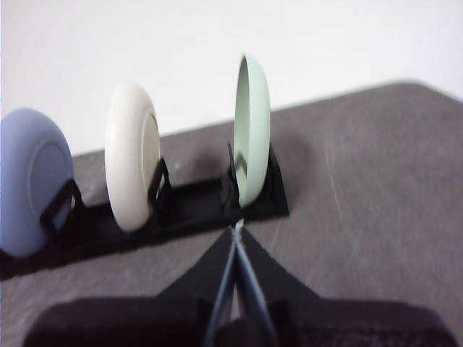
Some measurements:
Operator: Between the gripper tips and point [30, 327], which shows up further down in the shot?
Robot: Point [30, 327].
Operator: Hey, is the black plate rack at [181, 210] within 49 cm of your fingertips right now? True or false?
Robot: True.
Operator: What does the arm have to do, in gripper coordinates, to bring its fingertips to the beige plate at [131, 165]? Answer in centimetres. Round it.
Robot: left by 11, down by 5, forward by 22
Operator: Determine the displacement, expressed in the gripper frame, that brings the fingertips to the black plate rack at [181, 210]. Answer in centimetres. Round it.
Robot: left by 8, down by 16, forward by 32
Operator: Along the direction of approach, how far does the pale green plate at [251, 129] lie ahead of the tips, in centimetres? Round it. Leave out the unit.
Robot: 21
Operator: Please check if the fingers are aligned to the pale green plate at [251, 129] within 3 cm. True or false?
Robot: True.
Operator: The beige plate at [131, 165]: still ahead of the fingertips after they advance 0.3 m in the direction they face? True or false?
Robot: False.
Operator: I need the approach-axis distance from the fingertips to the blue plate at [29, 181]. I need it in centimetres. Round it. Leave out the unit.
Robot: 25
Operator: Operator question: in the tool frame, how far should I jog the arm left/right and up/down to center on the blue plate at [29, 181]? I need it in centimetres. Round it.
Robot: left by 25, down by 8
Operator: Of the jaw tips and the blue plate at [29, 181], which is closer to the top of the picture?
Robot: The blue plate at [29, 181].
